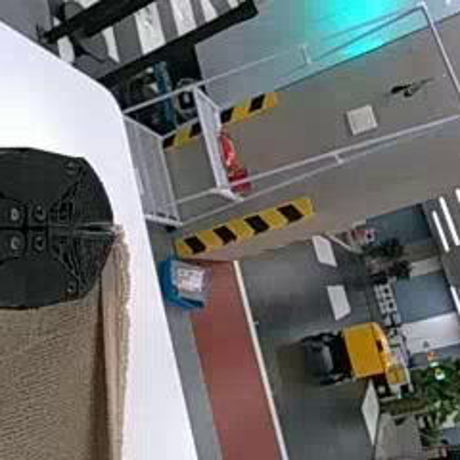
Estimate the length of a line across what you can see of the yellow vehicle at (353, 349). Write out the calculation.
Physical size ≈ 56.3 cm
Edge pixels: (353, 326), (353, 378)
Apparent size = 378 - 326 = 52 px
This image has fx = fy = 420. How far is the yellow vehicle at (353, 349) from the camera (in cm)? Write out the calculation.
Distance = focal length * physical size / apparent size = 420 * 56.3 / 52 = 454.7 cm
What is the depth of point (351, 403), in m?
5.621
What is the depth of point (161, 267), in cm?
211.2
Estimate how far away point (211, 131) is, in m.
2.048
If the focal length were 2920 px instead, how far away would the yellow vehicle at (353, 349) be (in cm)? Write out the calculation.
Distance = focal length * physical size / apparent size = 2920 * 56.3 / 52 = 3161.5 cm
